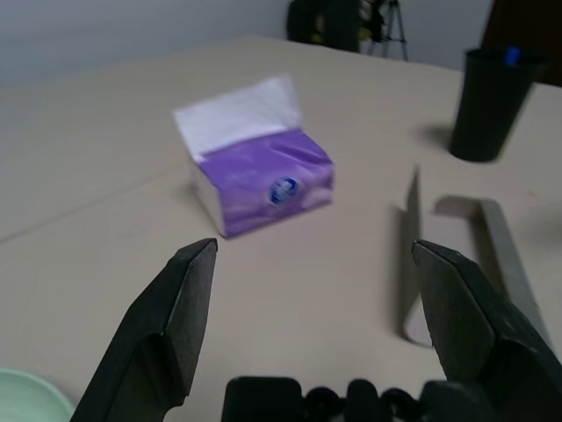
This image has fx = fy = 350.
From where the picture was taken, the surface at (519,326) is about 3 in away.
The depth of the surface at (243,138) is 13 in.
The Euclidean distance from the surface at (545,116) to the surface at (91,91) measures 32 in.
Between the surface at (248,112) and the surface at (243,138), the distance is 1 in.
